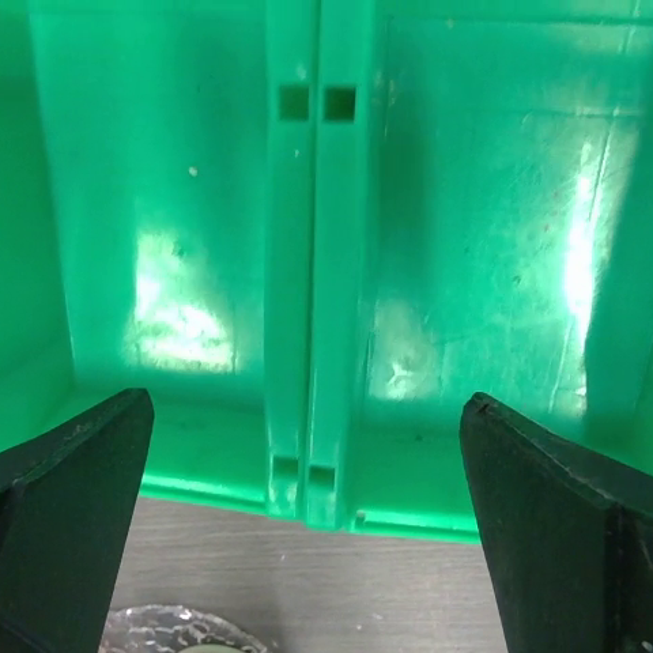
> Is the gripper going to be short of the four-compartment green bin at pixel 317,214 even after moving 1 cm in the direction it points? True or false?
true
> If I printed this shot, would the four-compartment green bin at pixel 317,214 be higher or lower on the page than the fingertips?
higher
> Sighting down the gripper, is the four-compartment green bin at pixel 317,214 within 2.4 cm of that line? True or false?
false
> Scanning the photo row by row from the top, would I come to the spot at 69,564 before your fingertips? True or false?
false
